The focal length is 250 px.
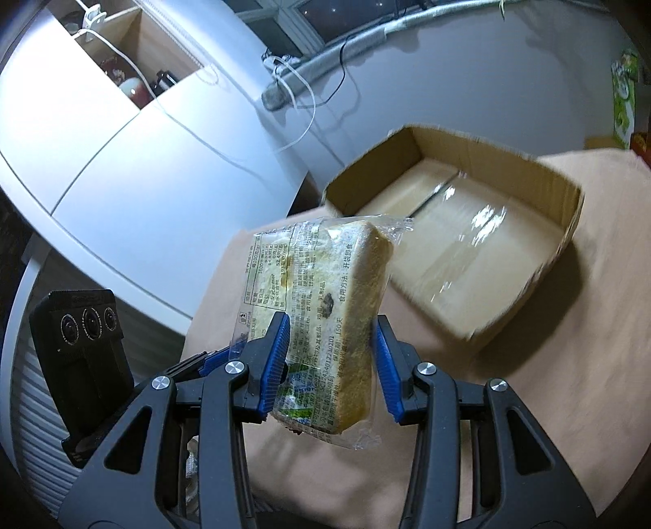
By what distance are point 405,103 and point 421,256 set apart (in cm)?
52.2

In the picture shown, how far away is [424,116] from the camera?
56.8 centimetres

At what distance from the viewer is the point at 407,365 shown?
81 millimetres

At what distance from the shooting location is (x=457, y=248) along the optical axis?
9.07 inches

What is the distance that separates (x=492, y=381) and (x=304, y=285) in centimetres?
9.6

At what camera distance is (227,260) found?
515 millimetres

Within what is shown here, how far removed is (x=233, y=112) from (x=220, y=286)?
0.497 metres

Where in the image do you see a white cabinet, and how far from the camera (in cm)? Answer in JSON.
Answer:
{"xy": [122, 171], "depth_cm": 36.1}

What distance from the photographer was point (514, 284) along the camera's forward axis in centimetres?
17.4

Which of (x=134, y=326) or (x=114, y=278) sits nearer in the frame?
(x=114, y=278)

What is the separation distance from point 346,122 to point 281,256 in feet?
2.156

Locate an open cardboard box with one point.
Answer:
[541,175]

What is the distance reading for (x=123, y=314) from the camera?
429 mm

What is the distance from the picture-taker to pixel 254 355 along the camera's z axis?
0.286ft

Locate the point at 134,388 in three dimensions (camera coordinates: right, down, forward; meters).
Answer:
(-0.149, 0.102, 0.130)

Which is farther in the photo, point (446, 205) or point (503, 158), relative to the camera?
point (446, 205)

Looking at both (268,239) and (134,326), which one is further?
(134,326)

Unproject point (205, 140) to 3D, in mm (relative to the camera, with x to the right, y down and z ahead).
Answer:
(-307, -295, 532)

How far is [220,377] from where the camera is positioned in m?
0.071
